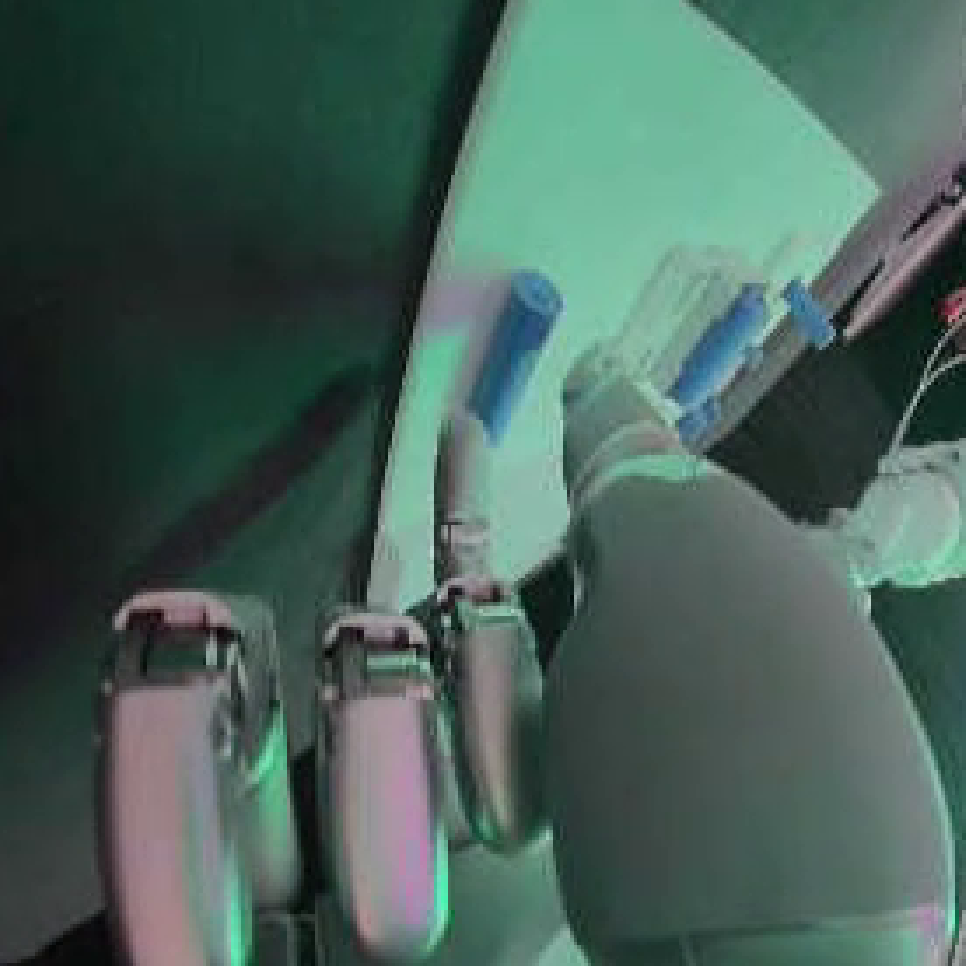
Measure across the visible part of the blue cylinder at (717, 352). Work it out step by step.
Physical size: about 6.3 cm
Edges: (679, 404), (761, 294)
Size in pixels = sqrt((761 - 679)^2 + (404 - 294)^2) = 137 px
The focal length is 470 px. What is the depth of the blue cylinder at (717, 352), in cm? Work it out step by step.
Depth = focal length * physical size / size in pixels = 470 * 6.3 / 137 = 21.6 cm
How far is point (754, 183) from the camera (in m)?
0.166
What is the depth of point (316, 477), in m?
0.138
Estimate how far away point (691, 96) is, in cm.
10.8
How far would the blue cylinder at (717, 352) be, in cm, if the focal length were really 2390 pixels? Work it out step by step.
Depth = focal length * physical size / size in pixels = 2390 * 6.3 / 137 = 109.9 cm
